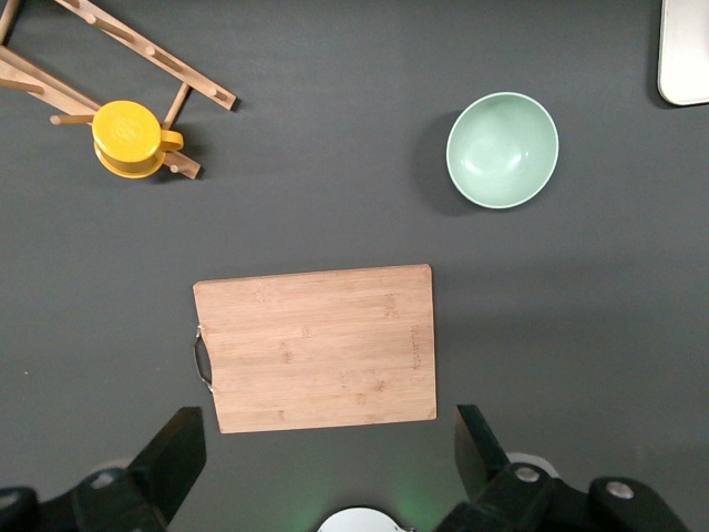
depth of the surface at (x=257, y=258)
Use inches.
23.4 inches or so.

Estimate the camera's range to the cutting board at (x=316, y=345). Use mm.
About 612 millimetres from the camera.

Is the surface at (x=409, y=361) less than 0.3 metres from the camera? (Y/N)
N.

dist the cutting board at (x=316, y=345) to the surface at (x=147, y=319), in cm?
They're about 24.6 centimetres apart.

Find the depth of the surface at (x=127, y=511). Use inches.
The surface at (x=127, y=511) sits about 3.5 inches away.

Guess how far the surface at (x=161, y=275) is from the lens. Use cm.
The camera is 60.0 centimetres from the surface at (x=161, y=275).

